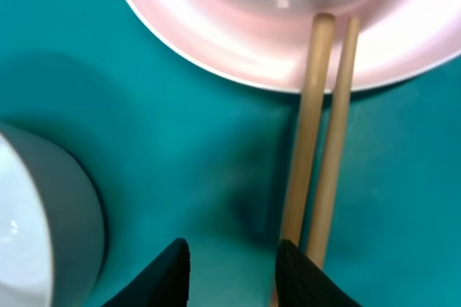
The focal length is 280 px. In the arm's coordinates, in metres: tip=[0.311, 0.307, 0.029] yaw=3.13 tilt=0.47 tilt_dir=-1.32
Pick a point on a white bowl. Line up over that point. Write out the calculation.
White bowl: pixel (20, 223)
Where the gripper would land: (240, 229)
Error right in the picture ≈ -0.113 m
Error up in the picture ≈ -0.001 m
Picture right, in the arm's axes = (cos(yaw), sin(yaw)) = (cos(3.13), sin(3.13)) = (-1.000, 0.012)
Picture up, in the arm's axes = (-sin(yaw), cos(yaw)) = (-0.012, -1.000)
Move = error right × picture right + error up × picture up = -0.113 × (-1.000, 0.012) + (-0.001) × (-0.012, -1.000) = (0.113, 0.000) m
Target = tip + move = (0.311, 0.307) + (0.113, 0.000) = (0.424, 0.307) m
Distance to move = √(0.113² + 0.000²) = 0.113 m
Lined up before moving (within 0.02 m)? 0.113 ≥ 0.02, so no
